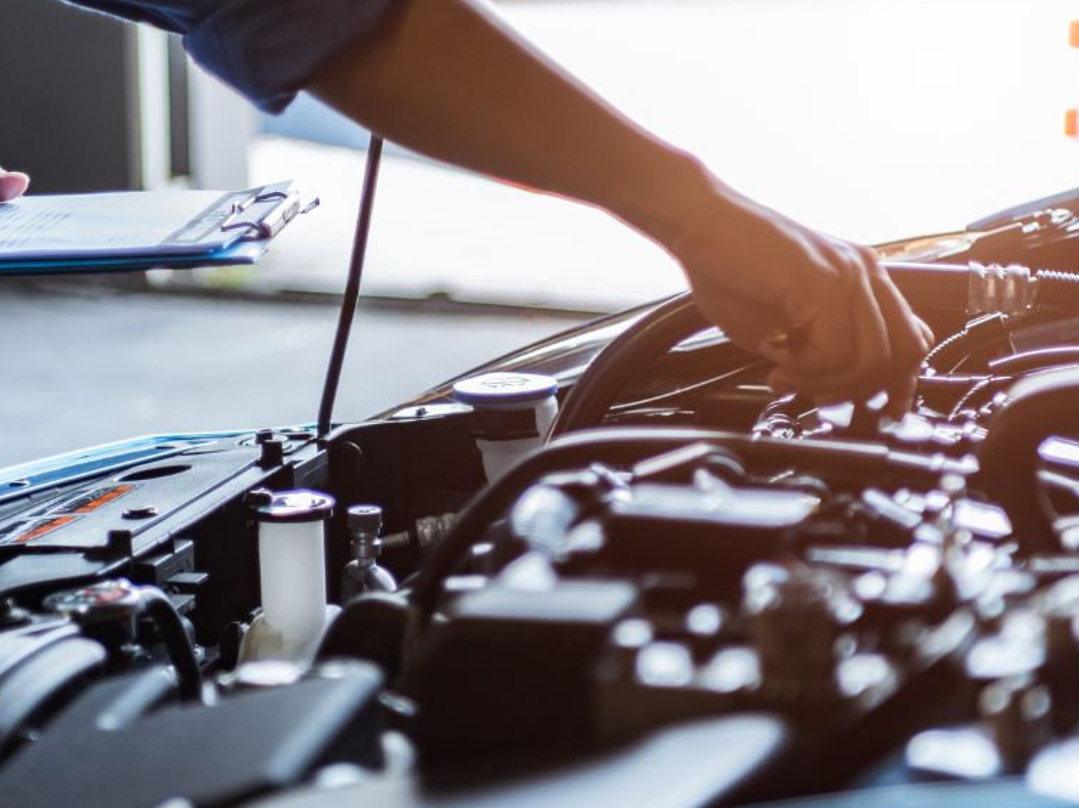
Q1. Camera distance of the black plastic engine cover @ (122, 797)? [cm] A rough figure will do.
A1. 111 cm.

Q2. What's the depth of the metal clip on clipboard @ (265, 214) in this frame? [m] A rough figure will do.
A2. Around 1.33 m.

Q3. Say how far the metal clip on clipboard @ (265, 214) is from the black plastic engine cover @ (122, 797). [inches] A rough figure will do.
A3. Around 12 in, point to point.

